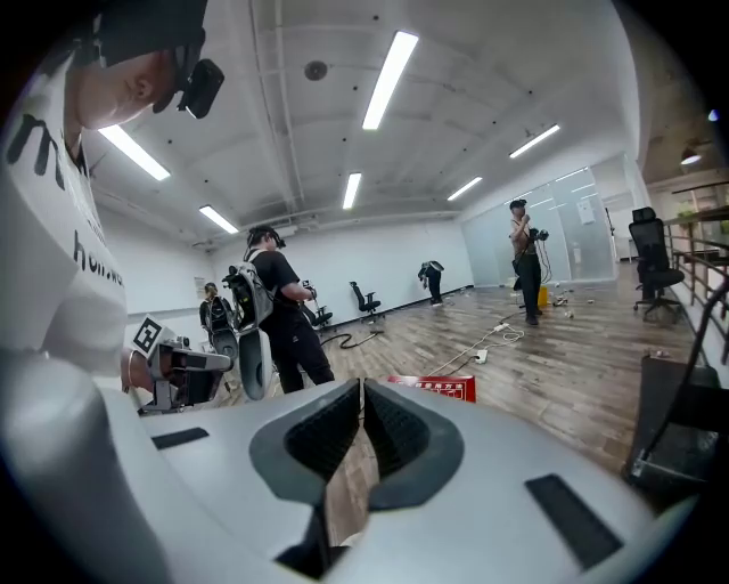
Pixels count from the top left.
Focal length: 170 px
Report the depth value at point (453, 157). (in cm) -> Somewhere near 364.2 cm.
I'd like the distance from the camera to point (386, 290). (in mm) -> Close to 5133 mm.
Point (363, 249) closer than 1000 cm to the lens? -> yep
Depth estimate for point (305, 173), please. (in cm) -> About 319.9 cm.
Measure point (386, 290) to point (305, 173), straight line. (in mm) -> It's about 3710 mm.
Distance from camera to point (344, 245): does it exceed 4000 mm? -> yep
